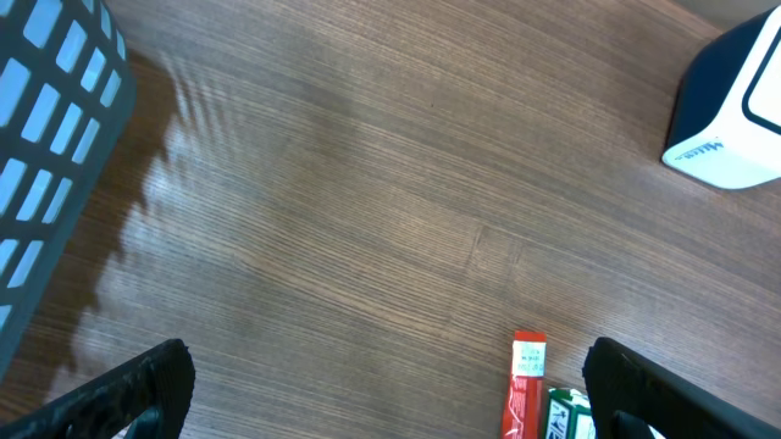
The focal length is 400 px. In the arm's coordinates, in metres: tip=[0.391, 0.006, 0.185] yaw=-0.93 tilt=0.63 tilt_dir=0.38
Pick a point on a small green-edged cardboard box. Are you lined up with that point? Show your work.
Small green-edged cardboard box: pixel (570, 422)
Going straight down, the gripper lands at: (339, 306)
Gap right in the picture ≈ 0.160 m
Gap up in the picture ≈ -0.078 m
Picture right, in the arm's axes = (cos(yaw), sin(yaw)) = (cos(-0.93), sin(-0.93)) = (0.598, -0.802)
Picture up, in the arm's axes = (-sin(yaw), cos(yaw)) = (0.802, 0.598)
Move = gap right × picture right + gap up × picture up = 0.160 × (0.598, -0.802) + (-0.078) × (0.802, 0.598) = (0.033, -0.175) m
Target = tip + move = (0.391, 0.006) + (0.033, -0.175) = (0.424, -0.169) m
Distance to move = √(0.033² + (-0.175)²) = 0.178 m
Lined up (within 0.02 m)? 0.178 ≥ 0.02, so no
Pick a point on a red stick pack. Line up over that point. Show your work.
Red stick pack: pixel (527, 367)
Going straight down, the gripper lands at: (339, 306)
Gap right in the picture ≈ 0.145 m
Gap up in the picture ≈ -0.047 m
Picture right, in the arm's axes = (cos(yaw), sin(yaw)) = (cos(-0.93), sin(-0.93)) = (0.598, -0.802)
Picture up, in the arm's axes = (-sin(yaw), cos(yaw)) = (0.802, 0.598)
Move = gap right × picture right + gap up × picture up = 0.145 × (0.598, -0.802) + (-0.047) × (0.802, 0.598) = (0.049, -0.144) m
Target = tip + move = (0.391, 0.006) + (0.049, -0.144) = (0.440, -0.138) m
Distance to move = √(0.049² + (-0.144)²) = 0.152 m
Lined up before moving (within 0.02 m)? 0.152 ≥ 0.02, so no
